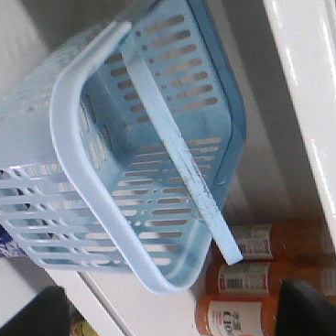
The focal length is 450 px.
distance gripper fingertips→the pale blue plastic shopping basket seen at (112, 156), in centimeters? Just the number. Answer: 44.2
